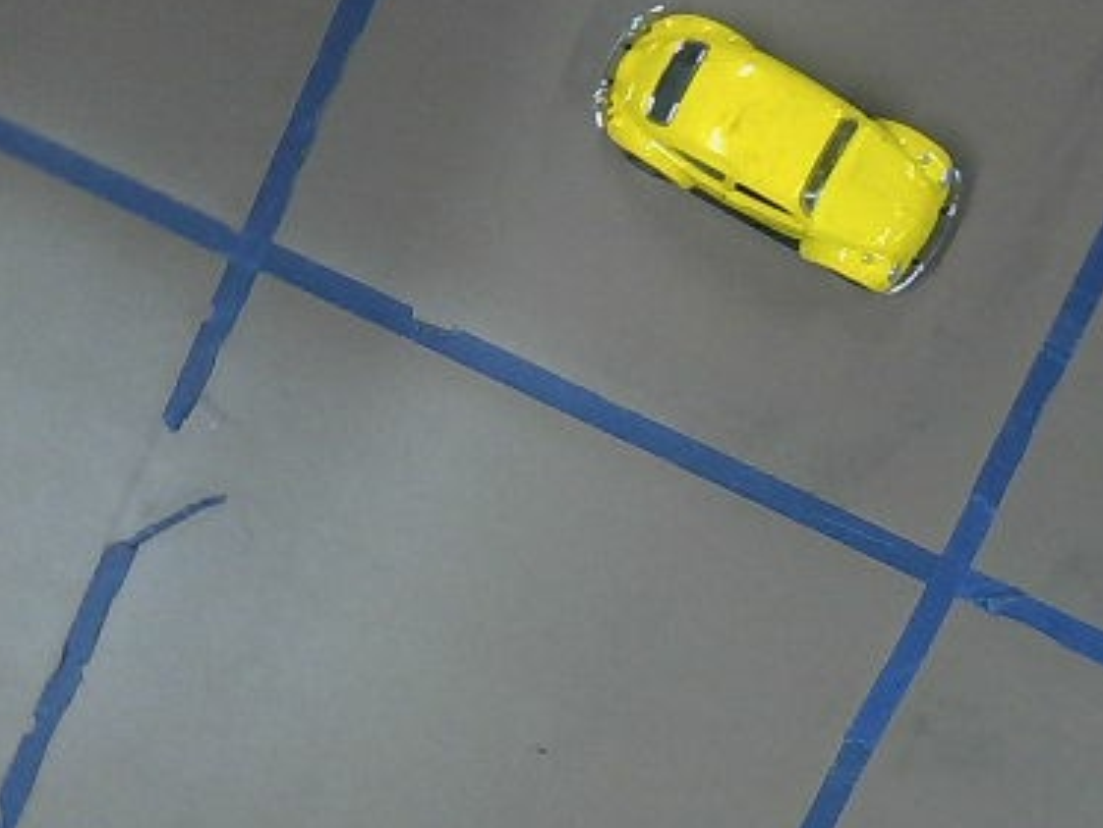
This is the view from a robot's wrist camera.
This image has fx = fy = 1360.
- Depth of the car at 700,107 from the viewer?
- Looks like 39.7 centimeters.
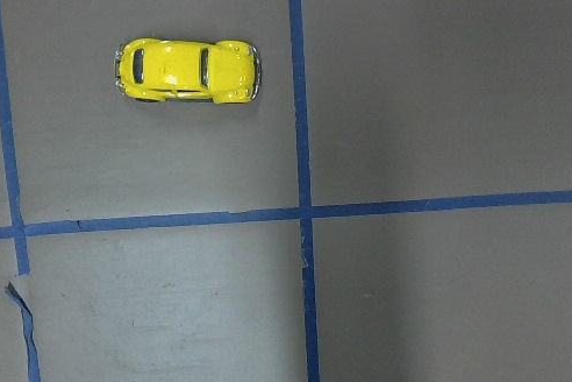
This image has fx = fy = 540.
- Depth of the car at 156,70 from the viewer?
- Looks like 41.3 centimeters.
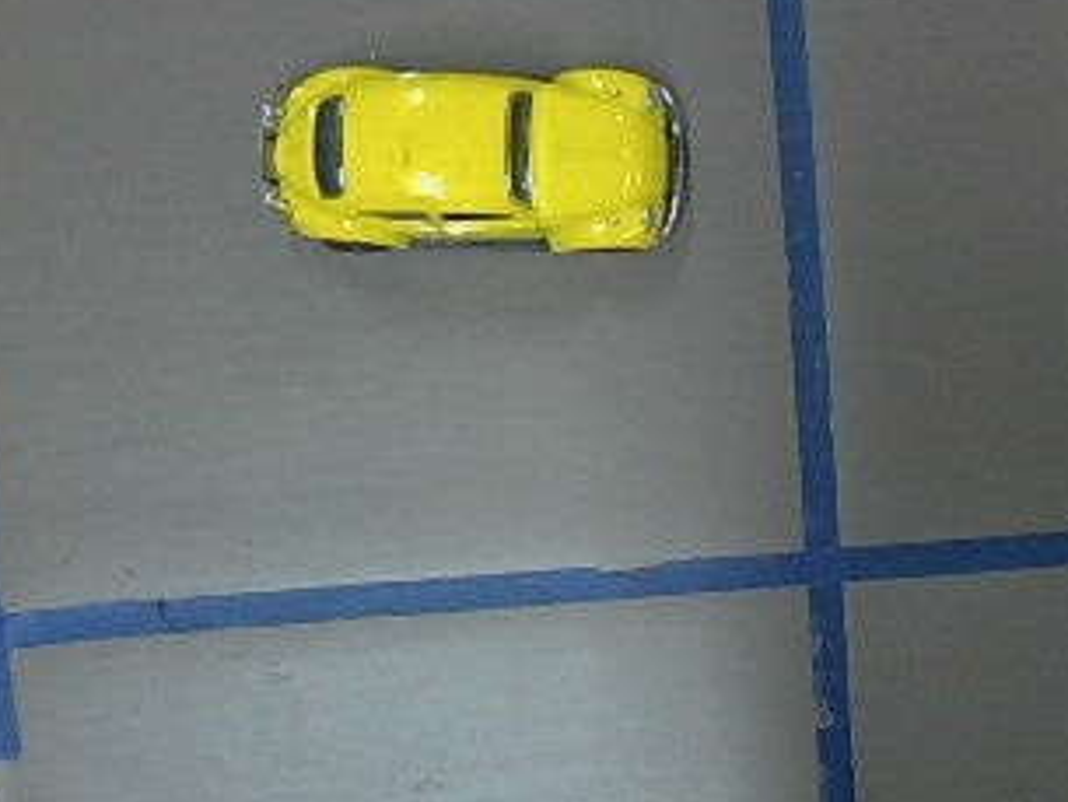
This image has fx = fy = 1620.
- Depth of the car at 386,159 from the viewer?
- Looks like 42.7 centimeters.
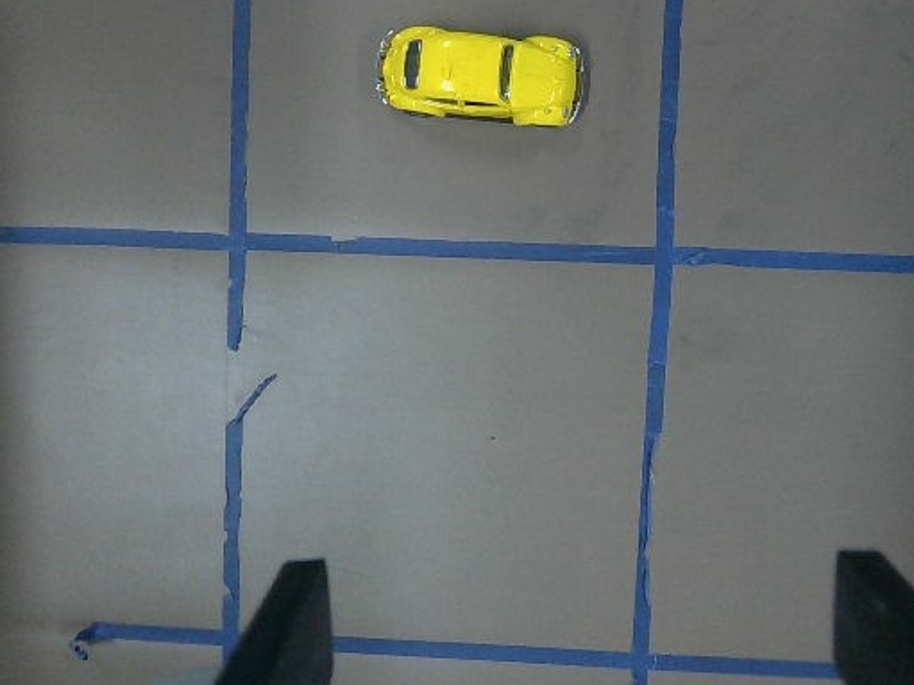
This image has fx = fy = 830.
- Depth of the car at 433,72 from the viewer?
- Looks like 43.6 centimeters.
